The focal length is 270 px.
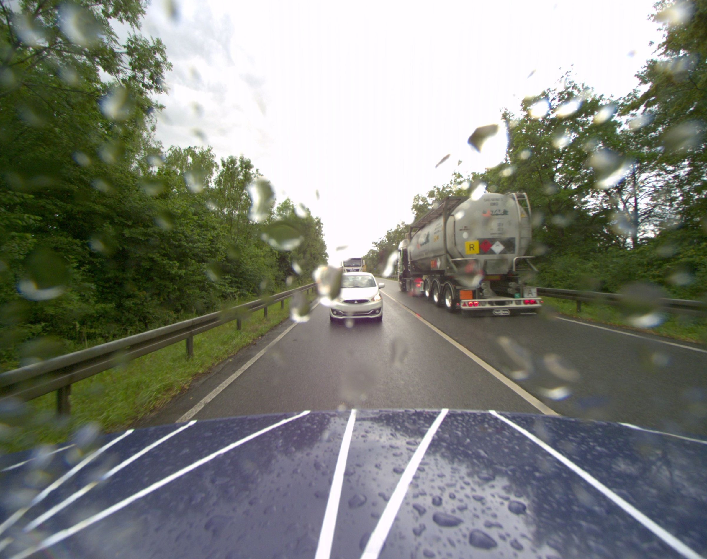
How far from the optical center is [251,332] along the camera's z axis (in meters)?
7.45

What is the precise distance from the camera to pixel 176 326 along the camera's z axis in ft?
29.4

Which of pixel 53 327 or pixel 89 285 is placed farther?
pixel 89 285

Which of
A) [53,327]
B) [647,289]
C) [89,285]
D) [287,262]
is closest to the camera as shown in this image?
[53,327]

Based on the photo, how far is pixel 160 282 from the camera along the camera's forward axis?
9.05 metres

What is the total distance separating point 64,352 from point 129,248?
400 cm

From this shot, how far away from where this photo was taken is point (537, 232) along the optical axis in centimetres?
688

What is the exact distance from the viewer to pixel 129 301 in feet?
26.9

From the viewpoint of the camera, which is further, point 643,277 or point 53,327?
point 643,277

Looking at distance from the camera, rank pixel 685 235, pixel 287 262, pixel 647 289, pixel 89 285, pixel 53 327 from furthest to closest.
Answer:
pixel 287 262 > pixel 685 235 > pixel 647 289 > pixel 89 285 > pixel 53 327

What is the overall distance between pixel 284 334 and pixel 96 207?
20.2 feet

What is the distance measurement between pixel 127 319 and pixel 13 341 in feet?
10.1

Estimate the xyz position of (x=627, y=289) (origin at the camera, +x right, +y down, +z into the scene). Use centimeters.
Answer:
(928, 33, 905)

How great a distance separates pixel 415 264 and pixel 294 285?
12845 mm

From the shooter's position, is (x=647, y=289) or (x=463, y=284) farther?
(x=647, y=289)

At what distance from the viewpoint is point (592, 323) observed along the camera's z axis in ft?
23.8

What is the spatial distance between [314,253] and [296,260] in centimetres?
2279

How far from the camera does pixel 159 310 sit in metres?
9.10

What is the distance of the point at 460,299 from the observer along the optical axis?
26.3ft

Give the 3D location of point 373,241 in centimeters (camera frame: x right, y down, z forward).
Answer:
(565, -1072, 7597)

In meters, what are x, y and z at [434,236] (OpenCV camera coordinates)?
(3.13, -1.66, 10.24)

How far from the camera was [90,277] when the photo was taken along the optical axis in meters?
7.99

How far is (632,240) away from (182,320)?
21.8 metres
